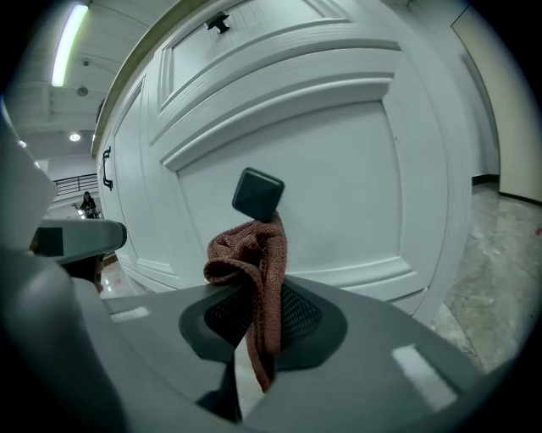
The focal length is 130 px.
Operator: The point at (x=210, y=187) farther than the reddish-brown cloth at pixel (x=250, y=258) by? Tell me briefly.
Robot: Roughly 0.8 inches.
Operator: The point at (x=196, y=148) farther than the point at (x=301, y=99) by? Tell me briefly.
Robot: Roughly 1.2 inches.
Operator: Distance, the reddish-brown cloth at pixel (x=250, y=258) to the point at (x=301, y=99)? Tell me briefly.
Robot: Roughly 4.6 inches.
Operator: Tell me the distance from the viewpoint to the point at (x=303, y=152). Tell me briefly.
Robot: 3.2 inches.
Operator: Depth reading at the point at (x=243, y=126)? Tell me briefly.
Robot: It's roughly 3.3 inches from the lens.
